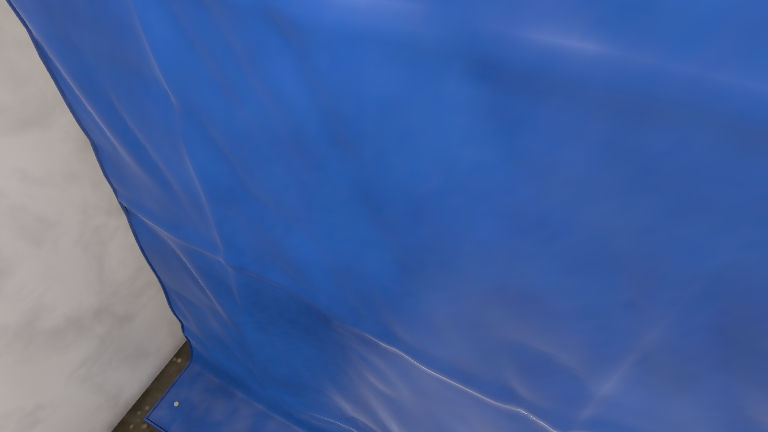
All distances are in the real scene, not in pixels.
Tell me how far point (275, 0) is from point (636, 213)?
0.302 m

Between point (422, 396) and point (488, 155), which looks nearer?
point (488, 155)

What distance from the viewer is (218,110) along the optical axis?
1.587 ft

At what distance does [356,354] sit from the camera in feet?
2.339

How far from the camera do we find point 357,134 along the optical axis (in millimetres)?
393

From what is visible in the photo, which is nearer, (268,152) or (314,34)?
(314,34)

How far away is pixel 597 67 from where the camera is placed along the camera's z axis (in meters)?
0.279

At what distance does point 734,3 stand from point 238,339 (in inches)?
34.18

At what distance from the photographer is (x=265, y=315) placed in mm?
787

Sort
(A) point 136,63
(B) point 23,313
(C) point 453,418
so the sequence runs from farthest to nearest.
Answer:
(B) point 23,313, (C) point 453,418, (A) point 136,63

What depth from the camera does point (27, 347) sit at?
794 millimetres

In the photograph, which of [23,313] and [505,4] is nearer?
[505,4]

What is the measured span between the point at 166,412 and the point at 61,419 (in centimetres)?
21.7

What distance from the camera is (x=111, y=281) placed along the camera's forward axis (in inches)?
35.60

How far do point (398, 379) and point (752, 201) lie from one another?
51.3 centimetres

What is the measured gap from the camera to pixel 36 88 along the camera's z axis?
65.6 centimetres

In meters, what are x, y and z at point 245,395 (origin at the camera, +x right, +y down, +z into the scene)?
(-0.326, 0.422, 1.101)

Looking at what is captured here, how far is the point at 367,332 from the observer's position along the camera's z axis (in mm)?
625

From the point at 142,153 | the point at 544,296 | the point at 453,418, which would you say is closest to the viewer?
the point at 544,296

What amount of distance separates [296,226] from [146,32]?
250 mm

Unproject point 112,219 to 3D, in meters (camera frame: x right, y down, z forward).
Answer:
(-0.495, 0.006, 0.853)

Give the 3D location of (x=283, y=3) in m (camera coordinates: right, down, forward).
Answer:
(-0.072, -0.153, 0.336)

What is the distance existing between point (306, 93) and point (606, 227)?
0.866 feet
